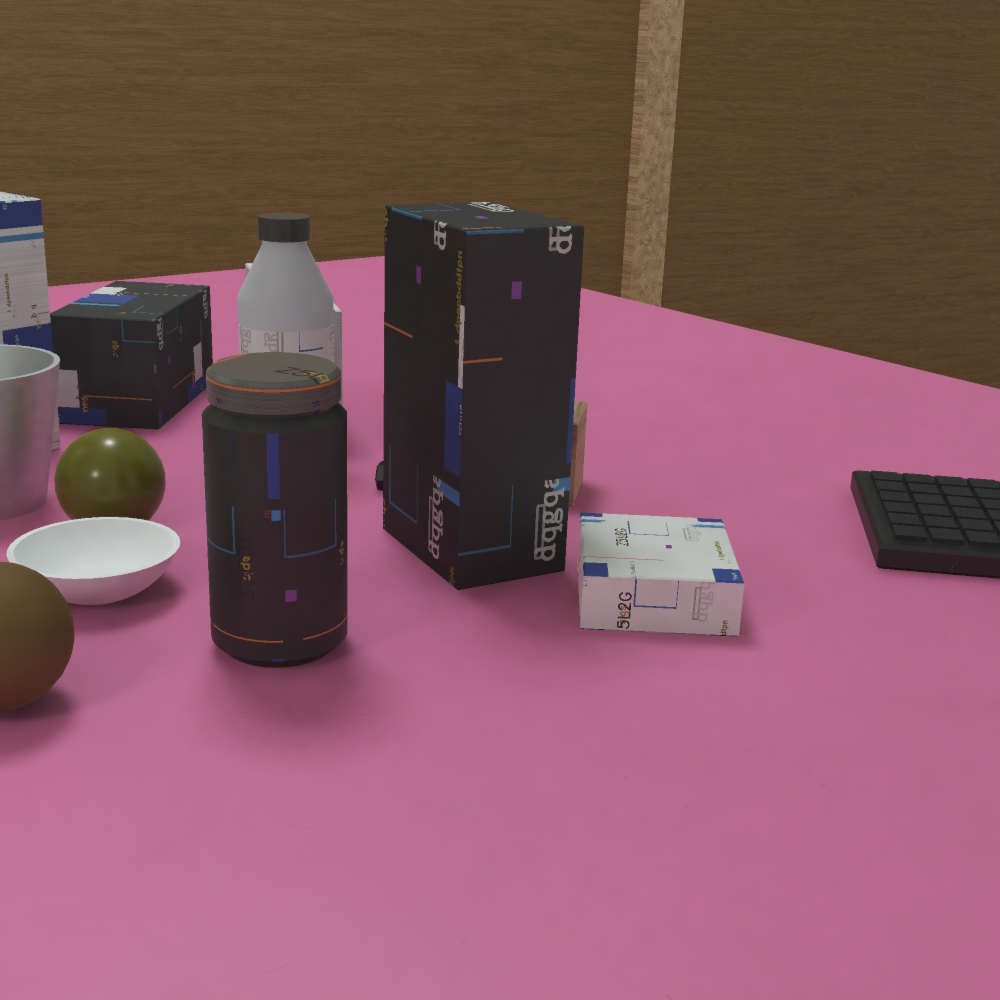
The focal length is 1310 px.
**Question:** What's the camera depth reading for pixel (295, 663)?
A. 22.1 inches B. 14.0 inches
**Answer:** A.

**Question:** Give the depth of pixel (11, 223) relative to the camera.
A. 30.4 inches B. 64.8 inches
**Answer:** A.

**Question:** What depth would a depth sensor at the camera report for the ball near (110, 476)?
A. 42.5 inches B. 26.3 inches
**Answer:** B.

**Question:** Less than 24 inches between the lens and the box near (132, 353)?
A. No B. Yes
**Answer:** A.

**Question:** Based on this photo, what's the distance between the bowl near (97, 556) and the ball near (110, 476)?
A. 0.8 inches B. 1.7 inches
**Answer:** B.

